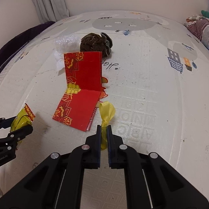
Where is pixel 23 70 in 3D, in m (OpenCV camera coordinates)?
(-0.369, -0.152, 0.316)

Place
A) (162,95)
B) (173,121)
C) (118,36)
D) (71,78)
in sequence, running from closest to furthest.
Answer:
(173,121) < (162,95) < (71,78) < (118,36)

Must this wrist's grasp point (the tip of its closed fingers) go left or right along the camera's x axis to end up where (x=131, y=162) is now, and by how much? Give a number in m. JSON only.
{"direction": "right", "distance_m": 0.020}

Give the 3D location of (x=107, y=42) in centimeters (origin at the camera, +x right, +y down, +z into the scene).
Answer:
(0.8, -15.5, 21.4)

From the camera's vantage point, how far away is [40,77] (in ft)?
0.854

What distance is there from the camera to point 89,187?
0.124 meters

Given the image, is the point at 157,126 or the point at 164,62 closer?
the point at 157,126

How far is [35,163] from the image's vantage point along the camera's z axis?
0.149m

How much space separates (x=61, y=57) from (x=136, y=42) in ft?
0.786

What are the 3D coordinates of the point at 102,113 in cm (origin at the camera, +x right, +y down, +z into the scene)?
(-0.2, 1.1, 13.0)

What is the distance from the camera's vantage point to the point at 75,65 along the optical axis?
184 mm

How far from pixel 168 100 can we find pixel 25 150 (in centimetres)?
34.6

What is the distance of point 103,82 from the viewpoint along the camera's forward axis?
194 millimetres

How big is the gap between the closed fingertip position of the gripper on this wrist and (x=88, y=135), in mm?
52

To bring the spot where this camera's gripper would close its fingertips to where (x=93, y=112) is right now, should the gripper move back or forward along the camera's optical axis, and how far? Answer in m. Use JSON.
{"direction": "forward", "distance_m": 0.054}

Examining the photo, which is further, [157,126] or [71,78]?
[71,78]

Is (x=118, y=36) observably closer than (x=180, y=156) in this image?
No

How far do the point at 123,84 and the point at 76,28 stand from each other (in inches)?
19.74

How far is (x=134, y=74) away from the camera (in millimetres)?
215

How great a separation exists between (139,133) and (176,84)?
0.491ft

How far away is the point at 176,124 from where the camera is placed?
152 mm

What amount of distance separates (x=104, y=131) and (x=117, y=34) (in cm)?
35.1

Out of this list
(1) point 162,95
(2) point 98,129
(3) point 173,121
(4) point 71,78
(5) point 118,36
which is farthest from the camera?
(5) point 118,36

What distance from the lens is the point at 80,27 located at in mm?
442

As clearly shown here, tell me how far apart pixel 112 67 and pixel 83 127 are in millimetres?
159

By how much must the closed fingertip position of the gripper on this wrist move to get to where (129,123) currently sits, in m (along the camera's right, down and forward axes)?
(0.045, -0.001, 0.038)

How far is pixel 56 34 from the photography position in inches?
17.72
